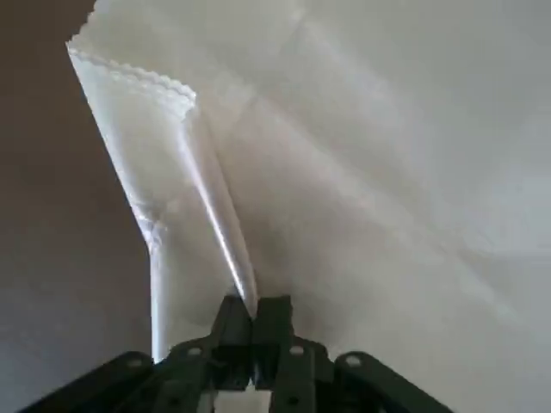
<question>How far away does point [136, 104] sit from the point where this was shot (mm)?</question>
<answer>about 162 mm</answer>
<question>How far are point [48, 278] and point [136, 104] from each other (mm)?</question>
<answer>about 104 mm</answer>
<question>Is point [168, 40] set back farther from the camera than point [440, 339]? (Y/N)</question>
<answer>N</answer>
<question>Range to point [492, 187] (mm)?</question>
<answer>about 167 mm</answer>
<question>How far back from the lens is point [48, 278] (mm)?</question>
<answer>about 176 mm</answer>
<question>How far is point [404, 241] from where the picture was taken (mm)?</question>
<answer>about 172 mm</answer>
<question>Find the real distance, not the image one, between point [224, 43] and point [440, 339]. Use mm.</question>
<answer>about 190 mm</answer>
